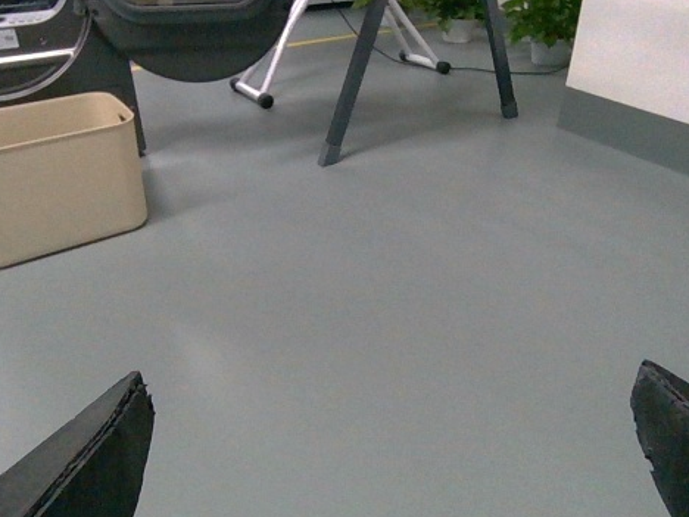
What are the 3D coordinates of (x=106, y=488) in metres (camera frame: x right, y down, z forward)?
(-0.034, 0.033, 0.083)

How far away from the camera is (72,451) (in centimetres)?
7.8

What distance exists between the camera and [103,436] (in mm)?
82

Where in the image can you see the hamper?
(39, 177)

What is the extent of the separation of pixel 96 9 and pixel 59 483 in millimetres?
1420

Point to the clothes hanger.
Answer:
(357,64)

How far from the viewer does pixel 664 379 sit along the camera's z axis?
0.311 ft

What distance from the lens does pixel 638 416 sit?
0.101 m

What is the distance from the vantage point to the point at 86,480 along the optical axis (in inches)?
3.04

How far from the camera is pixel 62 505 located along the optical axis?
0.072 meters

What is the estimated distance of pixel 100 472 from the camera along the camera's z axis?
0.081 m

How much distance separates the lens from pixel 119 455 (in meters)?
0.086

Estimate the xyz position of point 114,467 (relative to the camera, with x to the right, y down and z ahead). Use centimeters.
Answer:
(-3.3, 3.0, 8.4)
